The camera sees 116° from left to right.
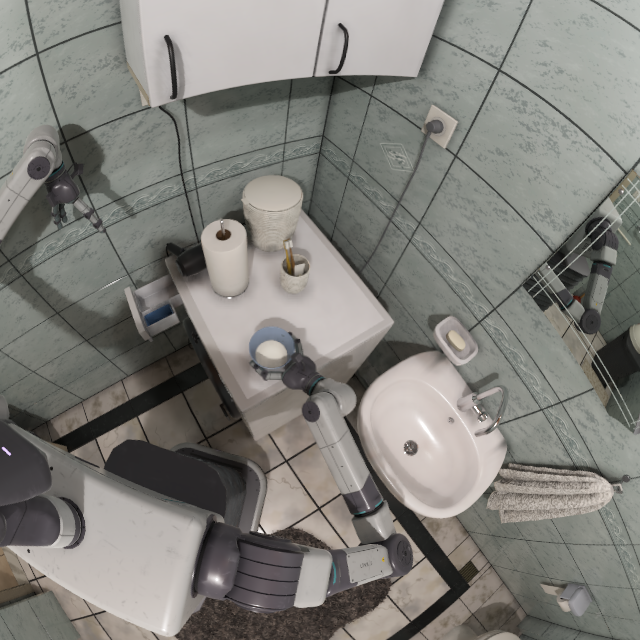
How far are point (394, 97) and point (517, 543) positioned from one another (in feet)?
6.064

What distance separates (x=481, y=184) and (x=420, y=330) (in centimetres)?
58.6

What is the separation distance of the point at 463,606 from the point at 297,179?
241.8cm

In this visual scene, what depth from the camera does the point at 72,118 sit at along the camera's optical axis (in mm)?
471

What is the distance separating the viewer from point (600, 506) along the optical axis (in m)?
0.537

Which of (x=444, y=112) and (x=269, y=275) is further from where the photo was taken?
(x=269, y=275)

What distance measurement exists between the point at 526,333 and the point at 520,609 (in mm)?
2069

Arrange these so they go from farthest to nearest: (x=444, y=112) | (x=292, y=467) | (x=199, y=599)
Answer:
1. (x=292, y=467)
2. (x=444, y=112)
3. (x=199, y=599)

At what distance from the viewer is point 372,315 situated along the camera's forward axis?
98.9 cm

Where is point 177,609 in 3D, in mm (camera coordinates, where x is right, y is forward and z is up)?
(-162, 225, -330)

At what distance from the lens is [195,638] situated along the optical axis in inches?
36.46

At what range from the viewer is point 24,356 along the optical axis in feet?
2.931

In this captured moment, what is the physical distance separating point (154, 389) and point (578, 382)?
184.0cm

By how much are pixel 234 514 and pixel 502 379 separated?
938mm

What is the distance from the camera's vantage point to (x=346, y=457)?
0.600 meters

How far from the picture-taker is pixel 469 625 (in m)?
1.097

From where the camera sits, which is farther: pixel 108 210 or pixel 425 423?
pixel 425 423

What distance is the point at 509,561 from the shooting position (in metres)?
1.125

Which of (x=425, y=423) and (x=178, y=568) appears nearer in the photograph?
(x=178, y=568)

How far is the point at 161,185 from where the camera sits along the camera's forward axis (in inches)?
32.12

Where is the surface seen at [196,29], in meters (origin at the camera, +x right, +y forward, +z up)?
(-0.174, 0.286, 0.410)

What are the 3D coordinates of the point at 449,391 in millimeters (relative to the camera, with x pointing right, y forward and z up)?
(428, 966, -236)

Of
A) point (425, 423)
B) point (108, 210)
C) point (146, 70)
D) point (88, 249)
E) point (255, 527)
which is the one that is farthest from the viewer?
point (255, 527)
